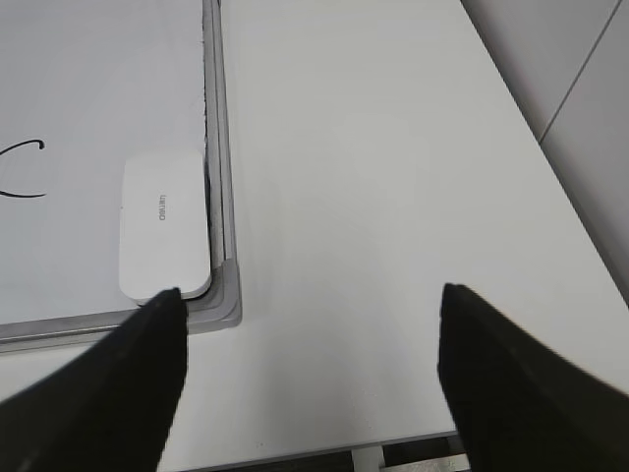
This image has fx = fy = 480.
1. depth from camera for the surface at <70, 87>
Its depth is about 47.1 cm.
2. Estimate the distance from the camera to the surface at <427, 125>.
Looks like 47.2 cm.
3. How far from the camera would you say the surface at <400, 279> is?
Its depth is about 37.2 cm.
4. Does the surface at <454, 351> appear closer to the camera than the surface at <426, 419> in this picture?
Yes.
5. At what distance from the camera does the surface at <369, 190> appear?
42.2 cm from the camera.
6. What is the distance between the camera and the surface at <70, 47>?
I'd say 50.5 cm.
